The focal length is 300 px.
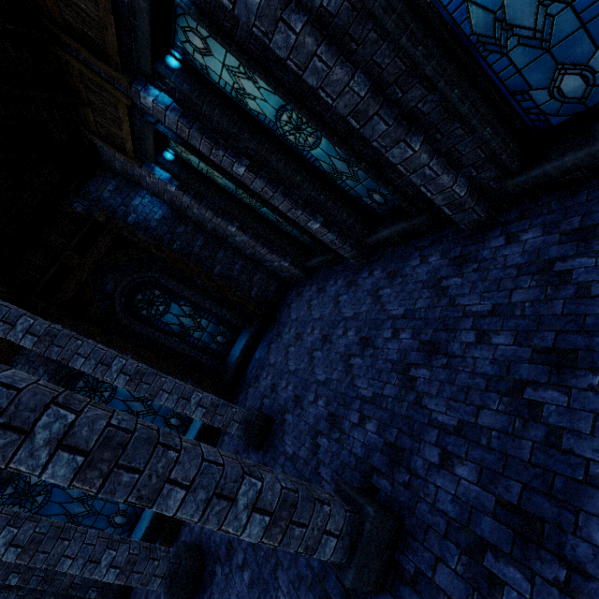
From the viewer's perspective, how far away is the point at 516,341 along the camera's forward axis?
3.31 m

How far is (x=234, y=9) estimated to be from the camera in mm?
3377

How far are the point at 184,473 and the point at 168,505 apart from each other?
0.85 feet

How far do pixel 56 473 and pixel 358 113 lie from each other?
4.70 m

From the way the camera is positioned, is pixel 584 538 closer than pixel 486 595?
Yes

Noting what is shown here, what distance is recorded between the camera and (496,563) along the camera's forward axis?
8.16 feet

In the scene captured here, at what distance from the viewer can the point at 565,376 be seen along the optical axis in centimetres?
276

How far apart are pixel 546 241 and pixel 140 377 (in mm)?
6872

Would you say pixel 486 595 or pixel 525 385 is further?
pixel 525 385

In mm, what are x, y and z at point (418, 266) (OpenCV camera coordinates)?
(2173, -605, 5453)

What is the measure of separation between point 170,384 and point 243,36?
5.91 m

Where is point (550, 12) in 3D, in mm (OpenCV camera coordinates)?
(2260, -2580, 2693)

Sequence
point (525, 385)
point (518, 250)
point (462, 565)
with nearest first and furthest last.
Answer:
point (462, 565), point (525, 385), point (518, 250)

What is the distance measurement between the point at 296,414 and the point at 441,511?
11.8 ft

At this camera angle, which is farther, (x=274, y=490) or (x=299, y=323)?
(x=299, y=323)

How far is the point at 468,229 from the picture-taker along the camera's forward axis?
477cm

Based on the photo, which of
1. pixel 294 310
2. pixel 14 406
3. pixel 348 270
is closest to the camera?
pixel 14 406

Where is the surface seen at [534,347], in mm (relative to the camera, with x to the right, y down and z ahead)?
(2447, 501, 3113)

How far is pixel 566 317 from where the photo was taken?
9.89 ft

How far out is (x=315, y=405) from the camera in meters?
5.84

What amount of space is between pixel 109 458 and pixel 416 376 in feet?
11.9

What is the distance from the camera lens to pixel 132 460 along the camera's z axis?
2.32 metres

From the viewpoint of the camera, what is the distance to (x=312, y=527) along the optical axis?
9.47 ft
